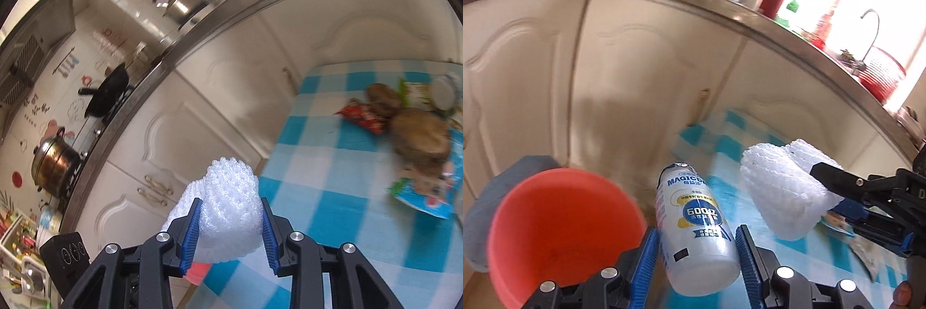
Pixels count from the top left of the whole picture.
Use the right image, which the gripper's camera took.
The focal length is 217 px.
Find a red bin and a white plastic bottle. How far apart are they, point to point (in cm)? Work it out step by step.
Red bin: pixel (559, 229), depth: about 33.6 cm
White plastic bottle: pixel (696, 229), depth: about 10.6 cm
Gap across the image: about 26.4 cm
Depth gap = 33.6 - 10.6 = 23.0 cm
Total distance = sqrt(gap across the image^2 + depth gap^2) = sqrt(26.4^2 + 23.0^2) = 35.0 cm
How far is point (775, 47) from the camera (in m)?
0.37
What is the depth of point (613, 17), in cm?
39.6
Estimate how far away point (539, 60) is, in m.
0.36
